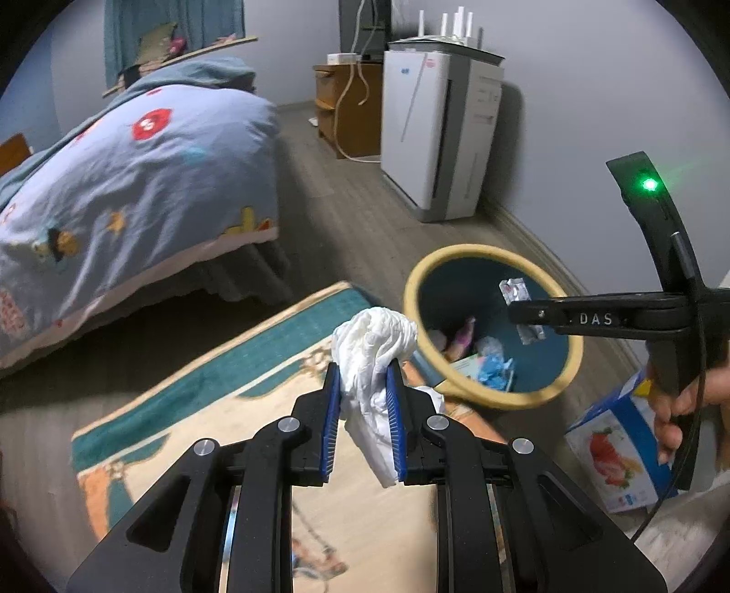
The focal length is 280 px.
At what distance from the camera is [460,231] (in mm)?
890

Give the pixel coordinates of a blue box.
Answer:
[617,451]

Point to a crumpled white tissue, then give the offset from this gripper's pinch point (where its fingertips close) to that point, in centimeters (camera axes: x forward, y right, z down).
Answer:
(375, 364), offset (-1.4, 0.5, -0.8)

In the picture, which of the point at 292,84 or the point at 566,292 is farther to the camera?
the point at 292,84

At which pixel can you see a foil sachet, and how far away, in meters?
[516, 292], 0.212 meters

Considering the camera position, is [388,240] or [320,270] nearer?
[320,270]

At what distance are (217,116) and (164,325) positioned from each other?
55.9 centimetres

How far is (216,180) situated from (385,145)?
847 millimetres

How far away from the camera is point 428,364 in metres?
0.290

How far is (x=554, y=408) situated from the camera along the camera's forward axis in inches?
19.35

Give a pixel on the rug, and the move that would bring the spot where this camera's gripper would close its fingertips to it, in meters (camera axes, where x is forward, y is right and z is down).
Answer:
(255, 337), offset (0.205, -0.139, 0.011)

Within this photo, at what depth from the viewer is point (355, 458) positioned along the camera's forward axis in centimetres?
24.9

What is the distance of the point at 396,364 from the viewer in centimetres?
11.5

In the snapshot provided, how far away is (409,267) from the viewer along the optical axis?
0.769m

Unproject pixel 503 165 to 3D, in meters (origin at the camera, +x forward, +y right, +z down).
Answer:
(0.791, 0.467, -0.462)

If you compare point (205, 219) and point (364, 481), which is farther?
point (205, 219)

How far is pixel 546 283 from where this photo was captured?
37.0cm

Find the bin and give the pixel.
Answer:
(492,329)

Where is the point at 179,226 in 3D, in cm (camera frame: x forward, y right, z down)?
(32.9, -26.7, -10.8)

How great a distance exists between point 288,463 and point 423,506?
230 mm

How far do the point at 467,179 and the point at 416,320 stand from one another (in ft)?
2.342

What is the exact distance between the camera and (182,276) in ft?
1.446
